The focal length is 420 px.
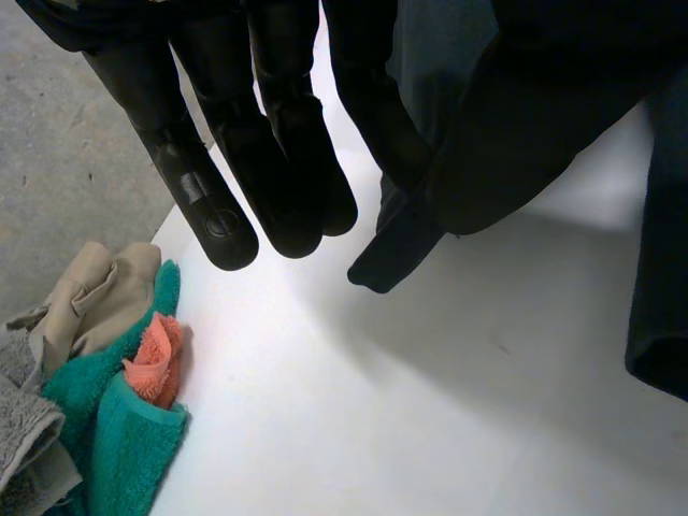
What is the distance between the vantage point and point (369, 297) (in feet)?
0.640

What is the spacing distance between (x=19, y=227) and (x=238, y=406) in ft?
1.424

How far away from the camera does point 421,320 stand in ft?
0.549

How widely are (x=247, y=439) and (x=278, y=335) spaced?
0.176ft

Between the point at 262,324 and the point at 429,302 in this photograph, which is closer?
the point at 429,302

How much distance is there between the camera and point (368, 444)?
0.155 m

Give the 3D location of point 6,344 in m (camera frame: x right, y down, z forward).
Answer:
(-0.226, 0.056, 0.280)

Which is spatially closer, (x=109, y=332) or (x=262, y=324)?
(x=262, y=324)

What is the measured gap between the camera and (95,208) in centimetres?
52.1

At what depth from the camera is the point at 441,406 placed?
5.67 inches

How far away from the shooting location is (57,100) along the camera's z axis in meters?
0.474

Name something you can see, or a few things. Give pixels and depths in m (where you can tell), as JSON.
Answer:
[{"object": "orange cloth", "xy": [156, 360], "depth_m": 0.261}, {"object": "garment", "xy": [414, 239]}, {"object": "teal towel", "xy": [119, 431], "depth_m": 0.235}]

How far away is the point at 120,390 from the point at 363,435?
0.166m

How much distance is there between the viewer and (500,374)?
0.451 ft

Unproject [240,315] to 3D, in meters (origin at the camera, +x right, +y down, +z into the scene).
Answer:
(-0.067, 0.034, 0.270)

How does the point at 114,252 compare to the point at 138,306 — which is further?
the point at 114,252

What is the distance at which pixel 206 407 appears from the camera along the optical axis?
242mm

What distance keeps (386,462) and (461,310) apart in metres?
0.061
